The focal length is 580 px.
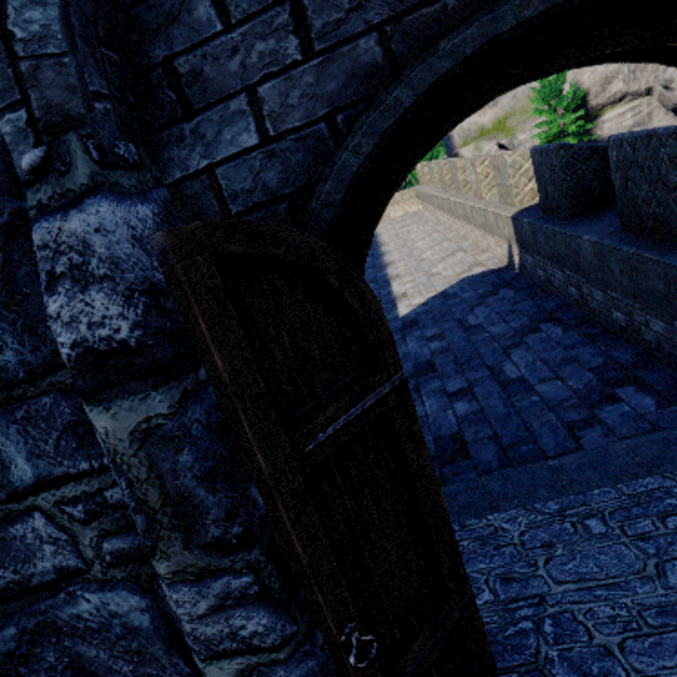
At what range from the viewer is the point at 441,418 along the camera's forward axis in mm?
6362

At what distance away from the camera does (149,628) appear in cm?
237

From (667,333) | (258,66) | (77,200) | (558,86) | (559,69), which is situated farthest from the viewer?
(558,86)

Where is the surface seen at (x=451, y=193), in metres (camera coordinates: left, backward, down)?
(-3.34, -19.42, -4.26)

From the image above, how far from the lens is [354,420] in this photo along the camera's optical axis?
218 cm

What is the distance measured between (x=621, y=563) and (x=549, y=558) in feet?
1.34

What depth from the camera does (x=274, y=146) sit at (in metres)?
2.25

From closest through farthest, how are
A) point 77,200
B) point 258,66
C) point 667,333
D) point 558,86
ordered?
point 77,200 < point 258,66 < point 667,333 < point 558,86

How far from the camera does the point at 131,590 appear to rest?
232 centimetres

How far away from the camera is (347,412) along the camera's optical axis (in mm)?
2166

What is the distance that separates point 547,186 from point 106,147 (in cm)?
839

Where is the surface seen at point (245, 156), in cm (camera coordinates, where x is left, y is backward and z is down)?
(36, -226, -65)

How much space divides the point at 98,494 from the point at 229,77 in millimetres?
1638

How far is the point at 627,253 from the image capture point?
618 cm

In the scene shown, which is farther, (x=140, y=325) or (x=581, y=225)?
(x=581, y=225)

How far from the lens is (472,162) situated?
573 inches

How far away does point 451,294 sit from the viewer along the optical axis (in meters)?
11.6

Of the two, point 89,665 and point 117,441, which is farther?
point 89,665

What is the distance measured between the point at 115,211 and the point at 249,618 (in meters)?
1.50

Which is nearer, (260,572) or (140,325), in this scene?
(140,325)

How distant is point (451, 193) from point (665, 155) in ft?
46.2

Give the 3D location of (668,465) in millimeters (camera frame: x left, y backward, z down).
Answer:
(-2305, -4269, 934)

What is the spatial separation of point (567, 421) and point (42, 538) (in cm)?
461
